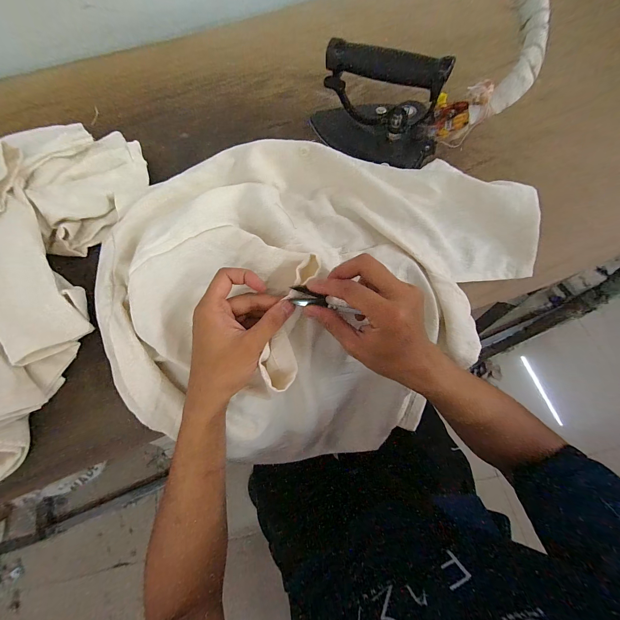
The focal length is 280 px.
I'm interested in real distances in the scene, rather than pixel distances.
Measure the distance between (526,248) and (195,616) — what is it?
54.0 centimetres

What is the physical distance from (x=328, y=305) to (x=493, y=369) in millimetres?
1116

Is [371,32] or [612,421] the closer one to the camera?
[371,32]

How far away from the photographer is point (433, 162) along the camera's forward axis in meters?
0.39

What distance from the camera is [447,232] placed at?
1.121 ft

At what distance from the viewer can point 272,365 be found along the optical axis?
0.909 feet

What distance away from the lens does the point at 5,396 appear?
0.842 feet

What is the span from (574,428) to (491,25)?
5.673 feet

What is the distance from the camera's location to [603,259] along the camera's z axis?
1.758 feet

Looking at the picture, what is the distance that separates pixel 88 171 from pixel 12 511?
131.1 centimetres

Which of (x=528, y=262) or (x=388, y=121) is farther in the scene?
(x=388, y=121)

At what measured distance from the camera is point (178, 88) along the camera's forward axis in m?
0.52

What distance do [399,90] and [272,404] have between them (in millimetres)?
538

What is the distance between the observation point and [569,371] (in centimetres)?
130.7

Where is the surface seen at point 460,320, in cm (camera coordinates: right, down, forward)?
(18.5, 1.3, 33.9)

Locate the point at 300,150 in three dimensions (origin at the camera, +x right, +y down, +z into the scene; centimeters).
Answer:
(-1.2, -21.4, 37.2)

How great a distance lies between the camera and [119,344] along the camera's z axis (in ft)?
0.92

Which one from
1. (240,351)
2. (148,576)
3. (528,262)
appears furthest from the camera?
(528,262)

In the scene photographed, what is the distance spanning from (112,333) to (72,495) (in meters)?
1.10

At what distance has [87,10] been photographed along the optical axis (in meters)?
0.61

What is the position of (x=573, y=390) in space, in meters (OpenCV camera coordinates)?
(1.258, 0.386, 1.319)

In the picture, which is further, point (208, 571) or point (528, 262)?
point (528, 262)

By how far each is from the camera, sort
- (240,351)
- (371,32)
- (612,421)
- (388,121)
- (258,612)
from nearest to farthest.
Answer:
1. (240,351)
2. (388,121)
3. (258,612)
4. (371,32)
5. (612,421)
